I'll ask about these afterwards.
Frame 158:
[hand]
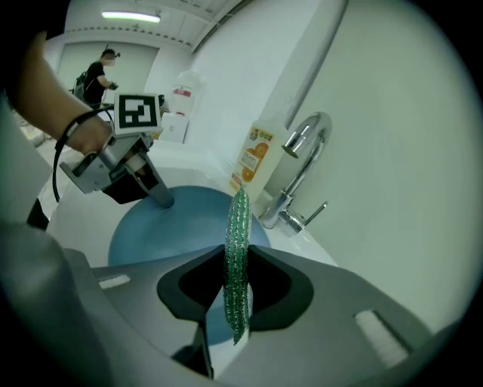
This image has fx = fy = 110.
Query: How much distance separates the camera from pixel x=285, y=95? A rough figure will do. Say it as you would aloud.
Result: Fourteen inches
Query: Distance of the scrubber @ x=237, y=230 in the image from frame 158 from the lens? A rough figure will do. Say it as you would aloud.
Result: Four inches
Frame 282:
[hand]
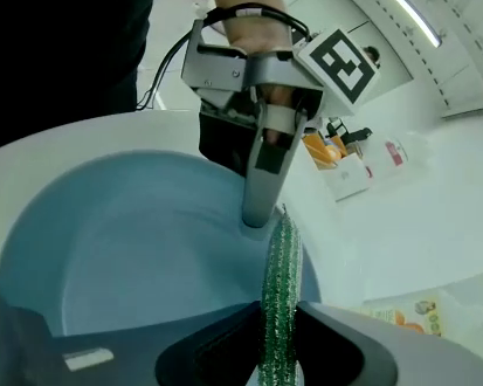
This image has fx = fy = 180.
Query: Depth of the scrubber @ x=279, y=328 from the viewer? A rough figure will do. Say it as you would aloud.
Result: Three inches
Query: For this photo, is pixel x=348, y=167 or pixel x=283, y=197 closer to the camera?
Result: Pixel x=283, y=197
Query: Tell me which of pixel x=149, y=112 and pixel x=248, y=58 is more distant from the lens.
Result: Pixel x=149, y=112
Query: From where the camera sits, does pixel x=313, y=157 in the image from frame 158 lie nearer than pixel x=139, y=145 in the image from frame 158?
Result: No
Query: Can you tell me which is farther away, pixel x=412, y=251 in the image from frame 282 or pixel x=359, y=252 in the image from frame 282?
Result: Pixel x=359, y=252 in the image from frame 282
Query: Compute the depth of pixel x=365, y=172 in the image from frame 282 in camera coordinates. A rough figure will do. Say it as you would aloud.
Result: Forty-two inches
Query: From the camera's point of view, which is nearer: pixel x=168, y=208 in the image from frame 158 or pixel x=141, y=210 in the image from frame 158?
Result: Pixel x=141, y=210 in the image from frame 158
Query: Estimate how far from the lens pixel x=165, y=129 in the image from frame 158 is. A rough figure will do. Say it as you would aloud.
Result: Forty inches
